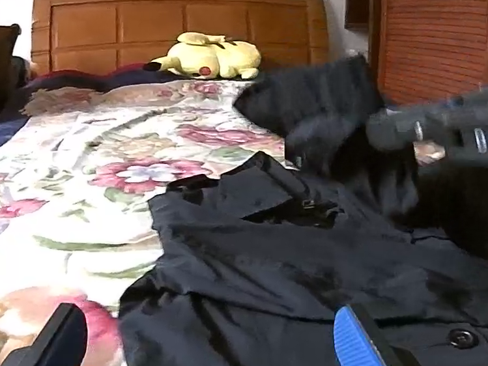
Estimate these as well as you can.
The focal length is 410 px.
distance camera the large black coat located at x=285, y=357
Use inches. 10.7 inches
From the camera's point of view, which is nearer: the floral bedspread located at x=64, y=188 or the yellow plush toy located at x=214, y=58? the floral bedspread
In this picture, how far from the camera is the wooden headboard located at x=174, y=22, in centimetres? 166.7 centimetres
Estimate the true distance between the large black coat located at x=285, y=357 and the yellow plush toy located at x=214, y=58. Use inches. 57.4 inches
